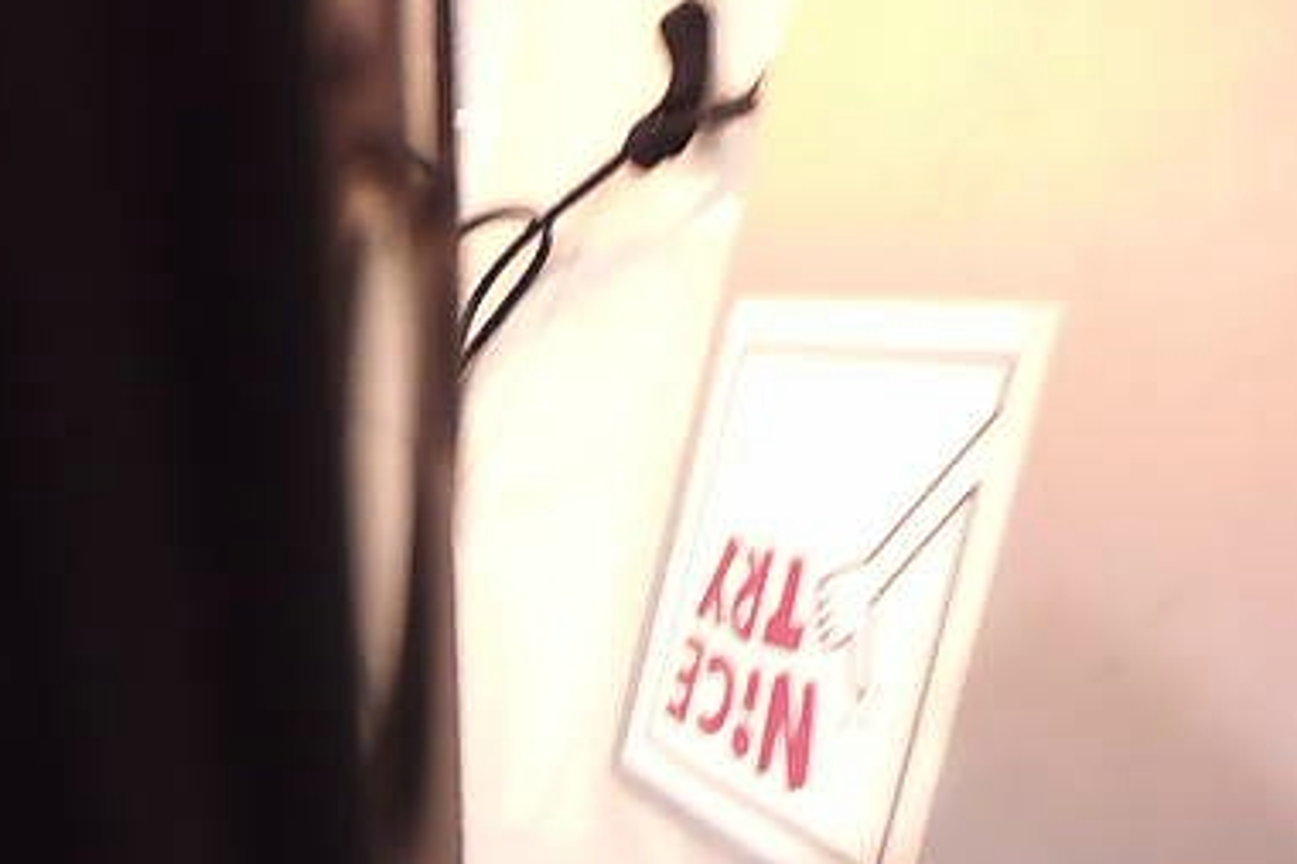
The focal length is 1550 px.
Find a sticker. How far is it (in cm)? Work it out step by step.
Position in the image: (861, 421)
Endpoints: (753, 848), (894, 303)
Size in the image = √((894 - 753)² + (848 - 303)²) = 563 px
True size ≈ 9.0 cm
Depth = focal length × true size / size in the image = 1550 × 9.0 / 563 = 24.8 cm
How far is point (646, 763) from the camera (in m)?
0.290
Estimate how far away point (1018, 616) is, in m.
0.205
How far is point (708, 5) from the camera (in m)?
0.375
